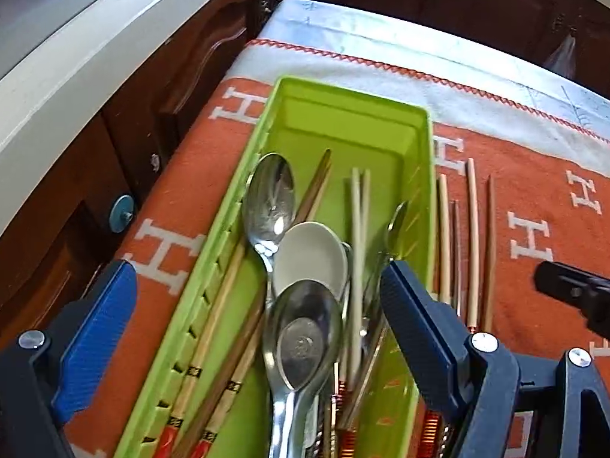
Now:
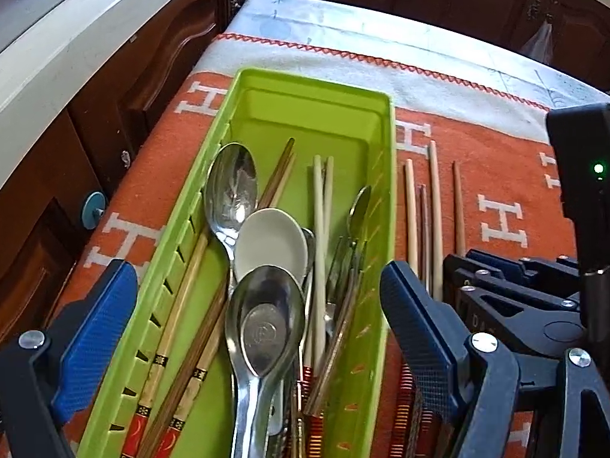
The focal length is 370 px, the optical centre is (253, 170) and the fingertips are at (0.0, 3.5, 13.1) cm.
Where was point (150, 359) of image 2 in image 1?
[183, 371]
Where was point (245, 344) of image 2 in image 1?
[282, 358]
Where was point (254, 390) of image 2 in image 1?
[291, 404]
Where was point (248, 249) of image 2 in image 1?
[288, 262]
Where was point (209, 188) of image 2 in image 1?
[248, 198]
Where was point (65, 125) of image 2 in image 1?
[97, 127]
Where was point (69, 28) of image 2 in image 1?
[105, 28]
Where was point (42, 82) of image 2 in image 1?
[78, 83]
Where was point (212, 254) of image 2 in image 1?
[248, 265]
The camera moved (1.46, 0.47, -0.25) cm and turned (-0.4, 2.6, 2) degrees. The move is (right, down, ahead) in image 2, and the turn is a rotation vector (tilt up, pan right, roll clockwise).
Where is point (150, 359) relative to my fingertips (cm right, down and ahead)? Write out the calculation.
Same point in image 1: (183, 371)
Lens distortion: too large to triangulate
Depth ≈ 17.1 cm
Right of the camera ≈ -5.4 cm
Down from the camera ≈ 9.9 cm
From the fingertips = (right, down, depth) - fingertips = (-5.4, 9.9, 17.1) - (0.0, 3.5, 13.1) = (-5.4, 6.4, 4.0) cm
Between the fingers? no
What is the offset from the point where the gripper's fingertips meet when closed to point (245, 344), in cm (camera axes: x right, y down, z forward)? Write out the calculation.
Same point in image 1: (282, 358)
Lens distortion: too large to triangulate
Depth ≈ 17.5 cm
Right of the camera ≈ -0.4 cm
Down from the camera ≈ 8.9 cm
From the fingertips = (right, down, depth) - fingertips = (-0.4, 8.9, 17.5) - (0.0, 3.5, 13.1) = (-0.4, 5.4, 4.4) cm
Between the fingers? no
